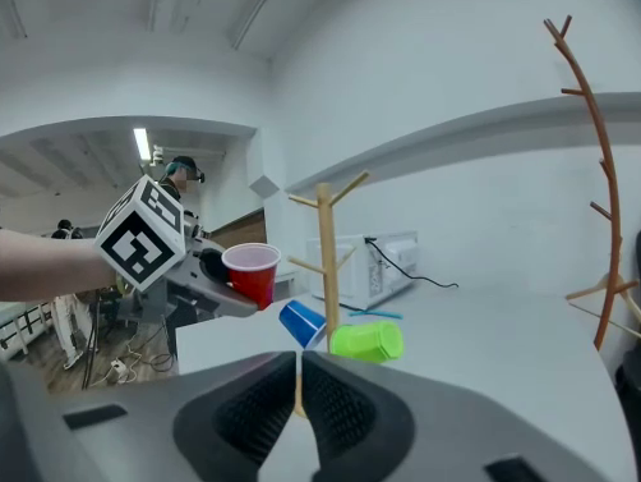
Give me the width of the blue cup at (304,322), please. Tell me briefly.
About 5.5cm across.
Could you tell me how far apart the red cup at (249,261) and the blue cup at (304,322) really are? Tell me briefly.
approx 13.3cm
